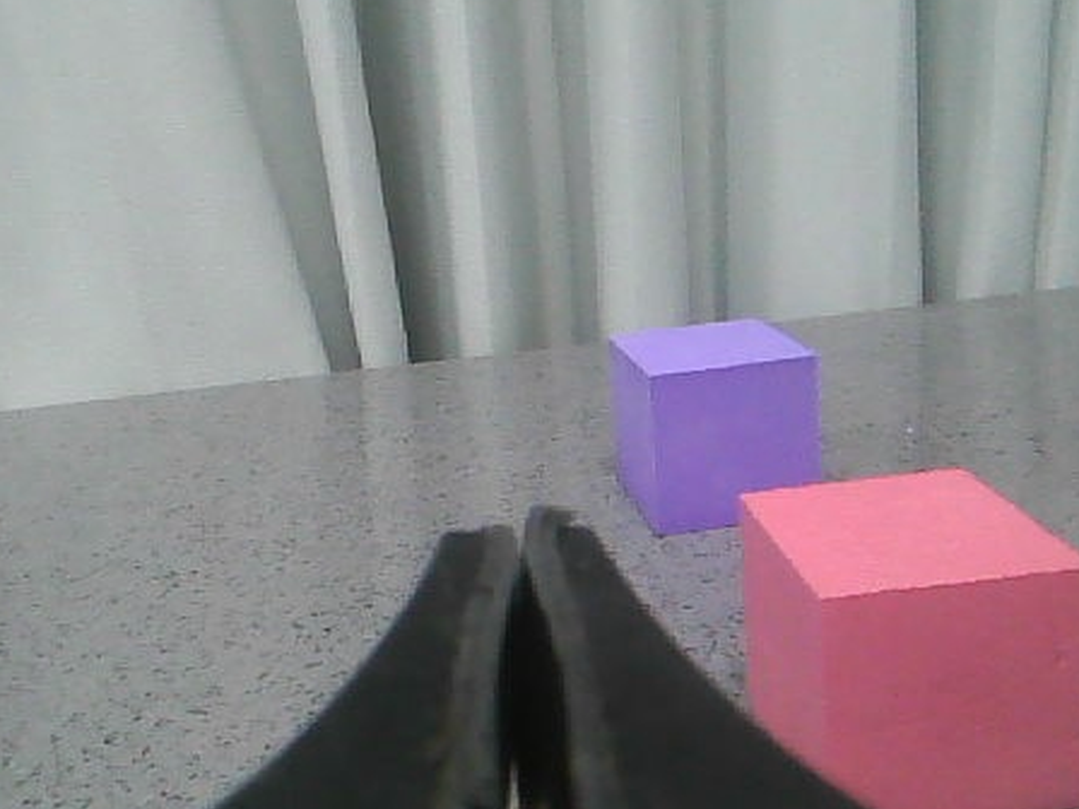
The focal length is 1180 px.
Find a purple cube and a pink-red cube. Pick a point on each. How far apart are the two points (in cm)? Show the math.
Purple cube: at (714, 398), depth ~ 41.0 cm
Pink-red cube: at (923, 624), depth ~ 24.7 cm
Offset in the image plane ~ 4.1 cm
Depth offset = 41.0 - 24.7 = 16.3 cm
Straight-line distance = sqrt(offset in the image plane**2 + depth offset**2) = sqrt(4.1**2 + 16.3**2) = 16.8 cm
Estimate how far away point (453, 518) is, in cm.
45.1
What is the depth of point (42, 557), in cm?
45.0
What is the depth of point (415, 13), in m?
0.647
